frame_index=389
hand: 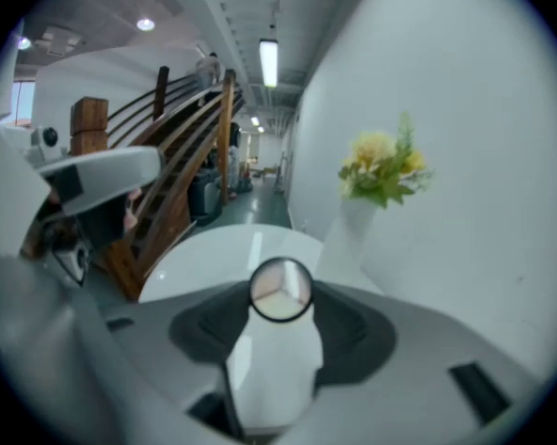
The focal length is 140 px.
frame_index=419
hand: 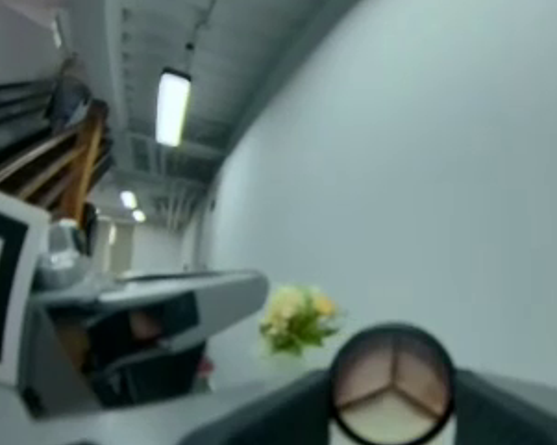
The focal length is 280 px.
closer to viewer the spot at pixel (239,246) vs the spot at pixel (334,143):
The spot at pixel (334,143).
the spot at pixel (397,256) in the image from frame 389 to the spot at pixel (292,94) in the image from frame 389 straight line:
373.1 cm.
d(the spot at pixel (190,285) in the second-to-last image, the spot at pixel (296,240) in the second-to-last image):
35.2 cm.
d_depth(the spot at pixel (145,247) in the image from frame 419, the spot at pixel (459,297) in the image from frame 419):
483.0 cm.
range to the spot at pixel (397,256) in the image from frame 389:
32.3 cm.
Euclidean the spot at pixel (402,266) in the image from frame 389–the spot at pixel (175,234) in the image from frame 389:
191.6 cm.
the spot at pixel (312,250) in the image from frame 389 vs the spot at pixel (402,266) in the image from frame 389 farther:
The spot at pixel (312,250) in the image from frame 389.
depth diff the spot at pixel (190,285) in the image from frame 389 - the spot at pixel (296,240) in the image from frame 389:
-21.8 cm.
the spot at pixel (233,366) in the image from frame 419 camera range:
172.6 cm.
